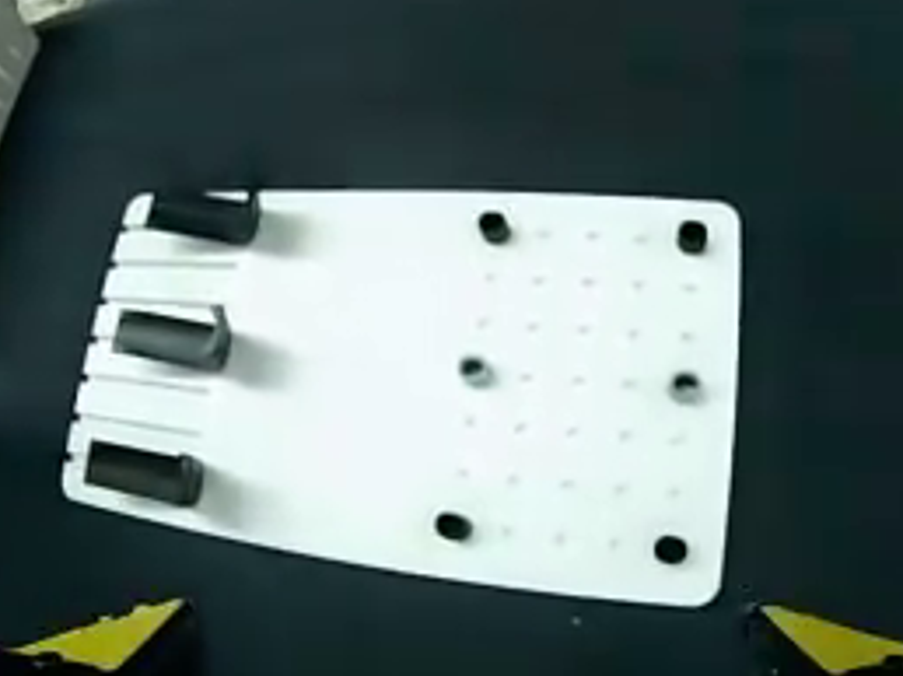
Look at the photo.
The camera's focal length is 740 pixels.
* **the white board physical width:** 159 millimeters
